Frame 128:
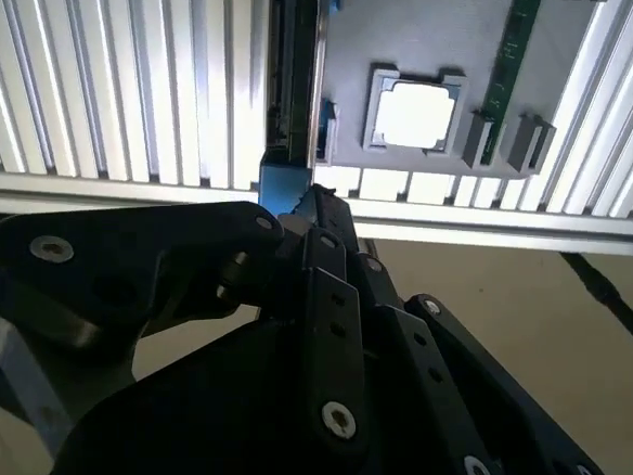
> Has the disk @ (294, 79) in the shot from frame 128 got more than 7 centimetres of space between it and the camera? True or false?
True
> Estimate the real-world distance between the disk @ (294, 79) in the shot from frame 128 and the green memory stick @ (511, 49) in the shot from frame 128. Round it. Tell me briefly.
Around 19 centimetres, point to point.
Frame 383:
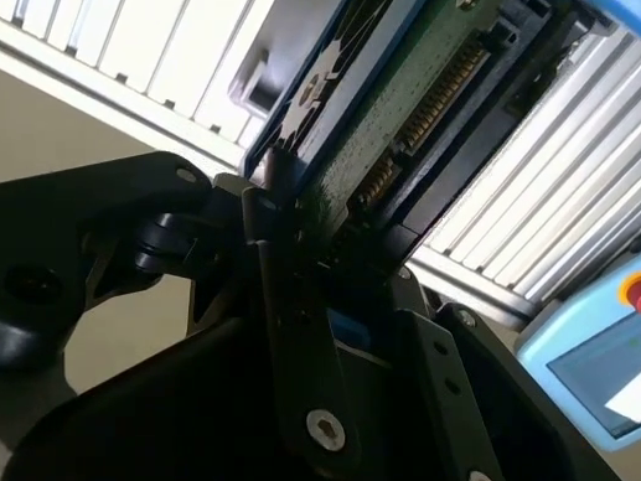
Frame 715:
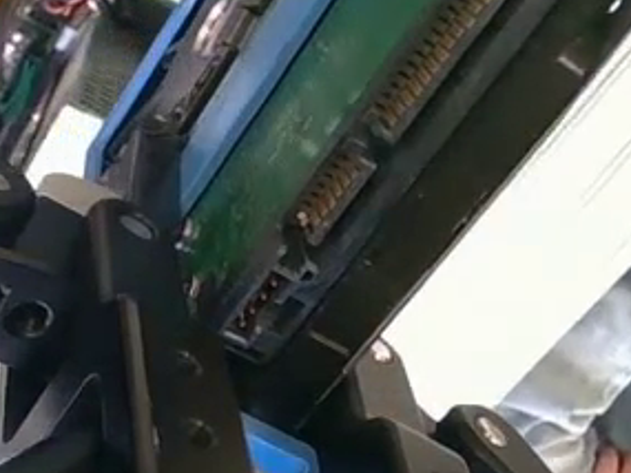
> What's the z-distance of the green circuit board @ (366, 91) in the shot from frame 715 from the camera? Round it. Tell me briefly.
Roughly 11 centimetres.
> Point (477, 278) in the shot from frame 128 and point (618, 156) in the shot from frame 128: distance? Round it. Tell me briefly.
Roughly 105 centimetres in a straight line.
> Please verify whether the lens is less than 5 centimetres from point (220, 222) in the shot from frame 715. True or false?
False
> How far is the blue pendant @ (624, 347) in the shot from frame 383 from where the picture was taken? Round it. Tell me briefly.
Roughly 49 centimetres.
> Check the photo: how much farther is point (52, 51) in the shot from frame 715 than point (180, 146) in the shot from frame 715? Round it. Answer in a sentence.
Point (52, 51) in the shot from frame 715 is farther by 29 centimetres.
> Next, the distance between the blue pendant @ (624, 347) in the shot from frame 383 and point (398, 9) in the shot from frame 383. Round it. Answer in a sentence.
I get 47 centimetres.
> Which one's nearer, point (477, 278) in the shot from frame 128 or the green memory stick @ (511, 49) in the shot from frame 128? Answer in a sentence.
The green memory stick @ (511, 49) in the shot from frame 128 is the nearer one.
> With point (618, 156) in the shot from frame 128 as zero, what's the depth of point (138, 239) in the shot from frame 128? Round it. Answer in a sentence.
I'd say -25 centimetres.
